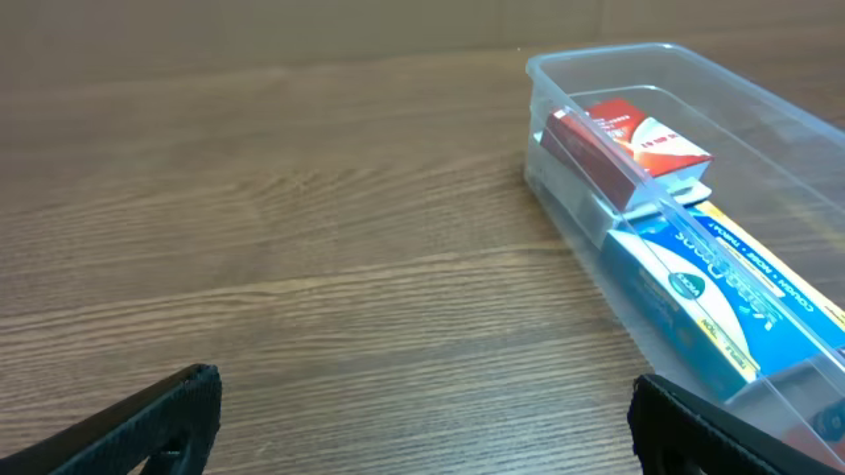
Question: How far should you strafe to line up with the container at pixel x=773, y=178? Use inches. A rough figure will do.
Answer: Right: 9 inches.

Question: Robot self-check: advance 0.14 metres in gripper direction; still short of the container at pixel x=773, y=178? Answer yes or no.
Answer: Yes.

